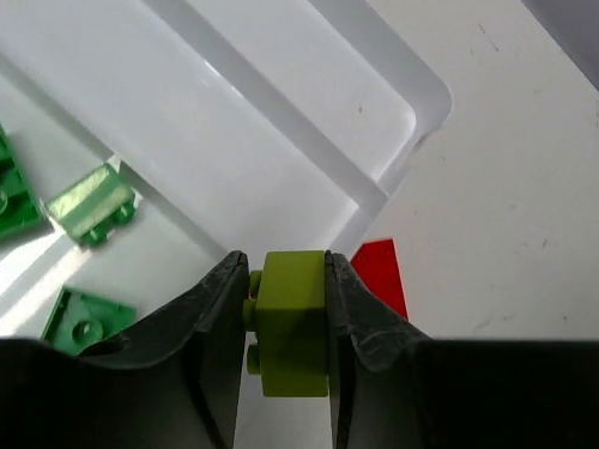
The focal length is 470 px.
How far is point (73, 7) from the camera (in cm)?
23.8
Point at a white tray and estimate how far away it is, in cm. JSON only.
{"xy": [201, 50], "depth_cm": 26.0}
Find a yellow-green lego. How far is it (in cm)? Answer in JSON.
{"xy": [284, 313], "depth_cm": 12.1}
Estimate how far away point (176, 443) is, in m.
0.067
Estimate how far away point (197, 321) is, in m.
0.089
